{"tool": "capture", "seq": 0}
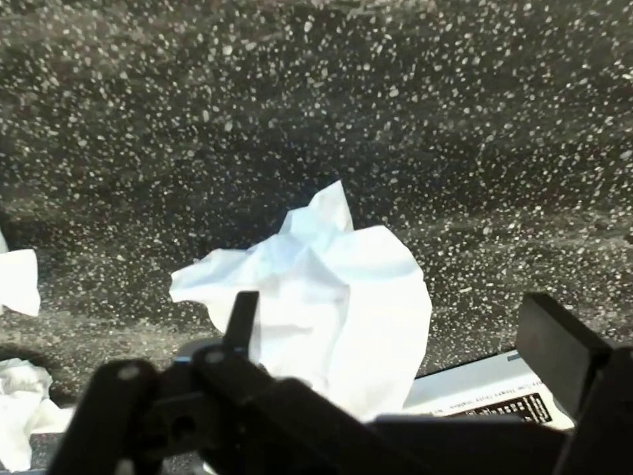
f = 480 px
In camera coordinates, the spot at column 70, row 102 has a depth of 192 mm.
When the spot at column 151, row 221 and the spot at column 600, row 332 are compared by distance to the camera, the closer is the spot at column 151, row 221.
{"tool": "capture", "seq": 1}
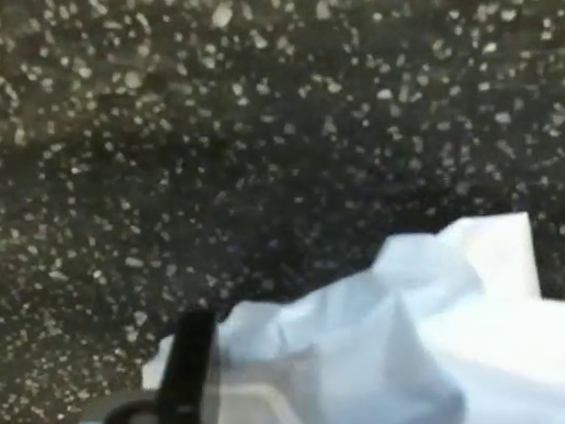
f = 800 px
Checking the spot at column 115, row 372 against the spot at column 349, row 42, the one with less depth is the spot at column 349, row 42.
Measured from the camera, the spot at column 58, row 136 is 162 mm away.
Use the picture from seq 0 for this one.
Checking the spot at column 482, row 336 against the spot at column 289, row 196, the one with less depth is the spot at column 289, row 196.
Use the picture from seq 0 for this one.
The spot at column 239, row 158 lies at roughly 211 mm from the camera.
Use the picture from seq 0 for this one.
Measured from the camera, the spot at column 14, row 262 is 213 mm away.
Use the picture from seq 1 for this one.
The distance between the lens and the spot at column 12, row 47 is 149 mm.
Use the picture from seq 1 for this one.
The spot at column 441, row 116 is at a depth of 155 mm.
